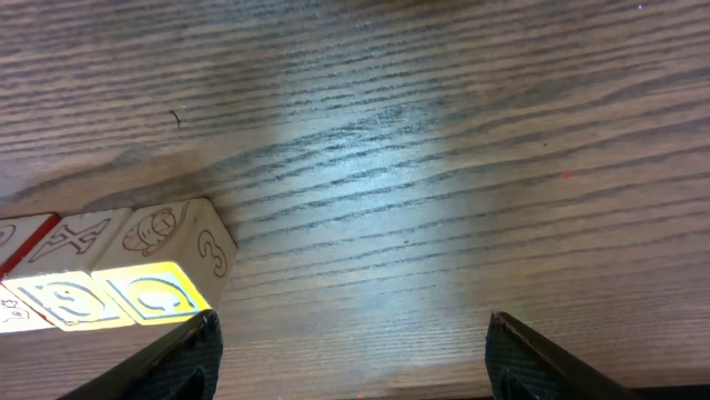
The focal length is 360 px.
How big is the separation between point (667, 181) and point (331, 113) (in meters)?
0.12

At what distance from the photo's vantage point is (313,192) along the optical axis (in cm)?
12.7

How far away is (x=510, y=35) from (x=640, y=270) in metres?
0.12

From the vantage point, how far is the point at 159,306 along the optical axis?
0.392 ft

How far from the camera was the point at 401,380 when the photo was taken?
216 millimetres

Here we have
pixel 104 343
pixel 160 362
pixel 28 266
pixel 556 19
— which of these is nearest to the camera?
pixel 160 362

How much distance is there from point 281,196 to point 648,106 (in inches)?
4.66

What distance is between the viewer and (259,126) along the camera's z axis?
111 millimetres

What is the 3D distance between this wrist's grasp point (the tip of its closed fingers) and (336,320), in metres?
0.09

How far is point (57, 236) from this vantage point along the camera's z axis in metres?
0.12

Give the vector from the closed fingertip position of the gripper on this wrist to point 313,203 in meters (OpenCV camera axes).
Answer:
(-0.014, -0.033, 0.036)

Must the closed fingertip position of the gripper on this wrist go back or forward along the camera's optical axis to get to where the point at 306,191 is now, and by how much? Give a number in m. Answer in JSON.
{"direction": "forward", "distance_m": 0.032}

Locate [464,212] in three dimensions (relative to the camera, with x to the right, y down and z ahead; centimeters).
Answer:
(4.1, 0.5, 13.3)

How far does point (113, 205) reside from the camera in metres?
0.13

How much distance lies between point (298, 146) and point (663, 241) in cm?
14.7

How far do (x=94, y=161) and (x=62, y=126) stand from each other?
0.54 inches

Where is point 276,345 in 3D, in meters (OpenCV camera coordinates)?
(-0.040, 0.078, 0.192)

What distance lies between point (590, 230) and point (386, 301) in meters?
0.09

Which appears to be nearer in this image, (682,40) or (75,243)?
(682,40)

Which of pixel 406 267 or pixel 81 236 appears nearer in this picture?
pixel 81 236

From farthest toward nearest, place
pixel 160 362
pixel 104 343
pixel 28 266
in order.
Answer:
pixel 104 343
pixel 28 266
pixel 160 362

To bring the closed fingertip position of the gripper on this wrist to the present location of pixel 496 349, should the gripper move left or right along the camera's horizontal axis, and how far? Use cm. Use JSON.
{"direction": "right", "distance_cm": 3.6}

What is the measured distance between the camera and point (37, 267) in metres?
0.11

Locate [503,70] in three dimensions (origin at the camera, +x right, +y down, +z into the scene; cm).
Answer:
(4.2, -3.6, 10.0)

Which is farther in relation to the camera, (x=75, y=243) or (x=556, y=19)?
(x=75, y=243)

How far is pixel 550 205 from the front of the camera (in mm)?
130

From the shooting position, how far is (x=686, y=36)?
0.308 feet
